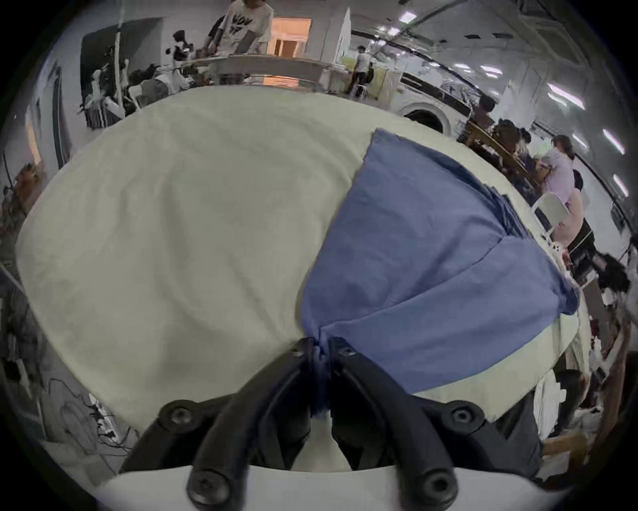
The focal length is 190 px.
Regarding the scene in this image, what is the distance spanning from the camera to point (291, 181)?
175 millimetres

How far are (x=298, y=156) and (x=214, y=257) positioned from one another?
15.2 cm

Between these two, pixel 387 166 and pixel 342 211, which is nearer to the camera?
pixel 342 211

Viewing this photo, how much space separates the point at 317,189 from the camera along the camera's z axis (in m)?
0.178

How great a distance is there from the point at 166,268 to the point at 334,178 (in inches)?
7.11

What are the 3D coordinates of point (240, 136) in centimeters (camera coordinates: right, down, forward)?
(-11.1, -16.7, 21.6)

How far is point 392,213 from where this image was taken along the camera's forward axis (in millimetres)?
196

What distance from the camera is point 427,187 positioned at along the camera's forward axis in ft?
0.796

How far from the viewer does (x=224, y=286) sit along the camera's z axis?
120 millimetres

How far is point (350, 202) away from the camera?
0.599ft

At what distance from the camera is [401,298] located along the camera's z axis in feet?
0.507

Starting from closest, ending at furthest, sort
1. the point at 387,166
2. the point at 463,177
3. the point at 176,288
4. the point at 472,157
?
the point at 176,288 < the point at 387,166 < the point at 463,177 < the point at 472,157

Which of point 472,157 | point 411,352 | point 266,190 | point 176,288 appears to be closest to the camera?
point 176,288

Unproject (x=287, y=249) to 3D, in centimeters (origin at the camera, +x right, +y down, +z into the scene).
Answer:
(-2.5, -0.5, 14.4)

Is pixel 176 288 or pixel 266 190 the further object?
pixel 266 190

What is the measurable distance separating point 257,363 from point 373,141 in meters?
0.338

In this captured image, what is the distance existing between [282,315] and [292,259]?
4.2cm

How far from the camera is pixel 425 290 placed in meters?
0.161

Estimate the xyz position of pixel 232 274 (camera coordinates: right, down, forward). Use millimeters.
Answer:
(-62, 13, 125)

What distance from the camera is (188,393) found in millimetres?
80

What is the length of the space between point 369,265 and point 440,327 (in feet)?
0.308

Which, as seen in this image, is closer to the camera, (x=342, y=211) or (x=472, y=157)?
(x=342, y=211)

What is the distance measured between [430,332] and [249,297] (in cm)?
15.6
